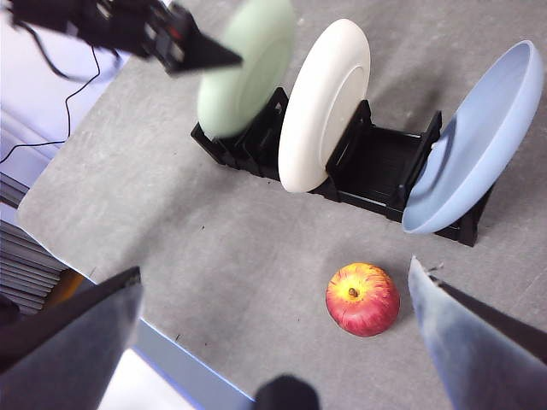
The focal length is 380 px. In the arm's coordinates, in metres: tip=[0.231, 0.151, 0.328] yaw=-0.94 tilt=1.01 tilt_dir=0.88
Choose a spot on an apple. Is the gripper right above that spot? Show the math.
Apple: pixel (363, 302)
Spot straight below the gripper: (396, 400)
Offset right in the picture ≈ -0.010 m
Offset up in the picture ≈ 0.076 m
Picture right, in the arm's axes = (cos(yaw), sin(yaw)) = (cos(-0.94), sin(-0.94)) = (0.590, -0.808)
Picture up, in the arm's axes = (-sin(yaw), cos(yaw)) = (0.808, 0.590)
Move = offset right × picture right + offset up × picture up = -0.010 × (0.590, -0.808) + 0.076 × (0.808, 0.590) = (0.056, 0.053) m
Target = tip + move = (0.231, 0.151) + (0.056, 0.053) = (0.287, 0.204) m
Distance to move = √(0.056² + 0.053²) = 0.077 m
Lined up (within 0.02 m)? 0.077 ≥ 0.02, so no
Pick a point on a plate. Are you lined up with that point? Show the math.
Plate: pixel (331, 84)
Spot straight below the gripper: (396, 400)
Offset right in the picture ≈ 0.003 m
Offset up in the picture ≈ 0.245 m
Picture right, in the arm's axes = (cos(yaw), sin(yaw)) = (cos(-0.94), sin(-0.94)) = (0.590, -0.808)
Picture up, in the arm's axes = (-sin(yaw), cos(yaw)) = (0.808, 0.590)
Move = offset right × picture right + offset up × picture up = 0.003 × (0.590, -0.808) + 0.245 × (0.808, 0.590) = (0.200, 0.142) m
Target = tip + move = (0.231, 0.151) + (0.200, 0.142) = (0.431, 0.293) m
Distance to move = √(0.200² + 0.142²) = 0.245 m
Lined up (within 0.02 m)? 0.245 ≥ 0.02, so no
